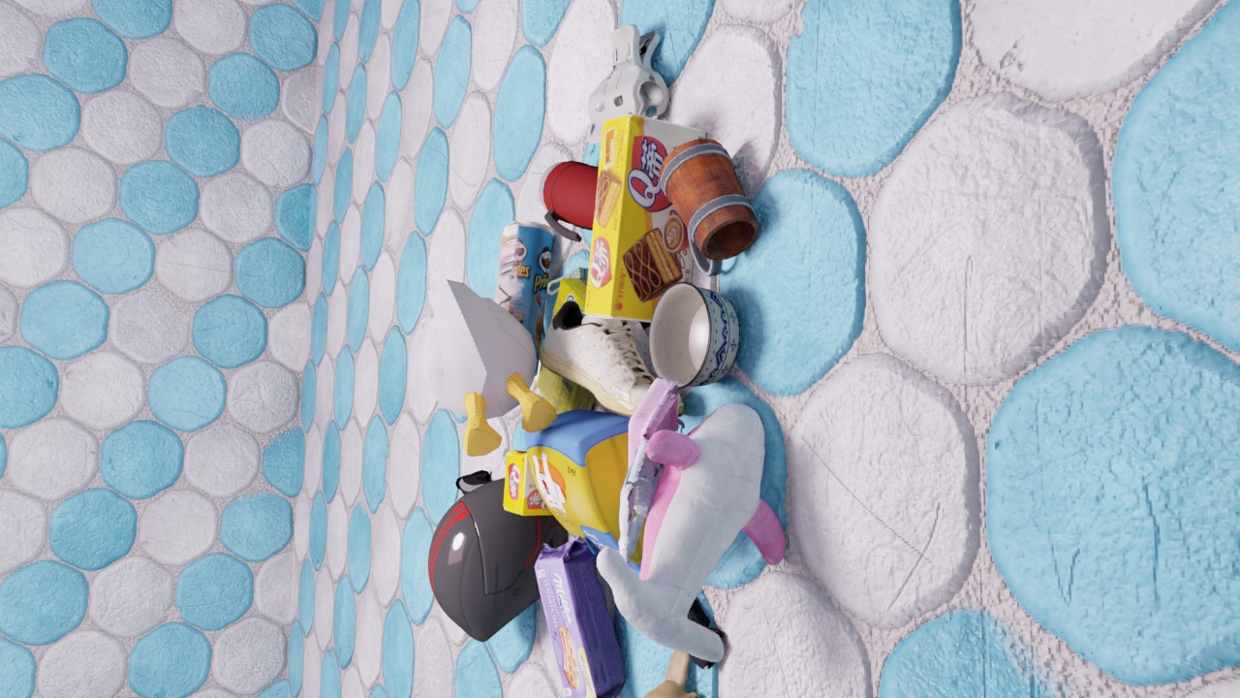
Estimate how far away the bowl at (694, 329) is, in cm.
96.8
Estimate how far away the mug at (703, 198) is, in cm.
96.7
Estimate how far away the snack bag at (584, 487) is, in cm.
111.6
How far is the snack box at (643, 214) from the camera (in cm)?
103.4
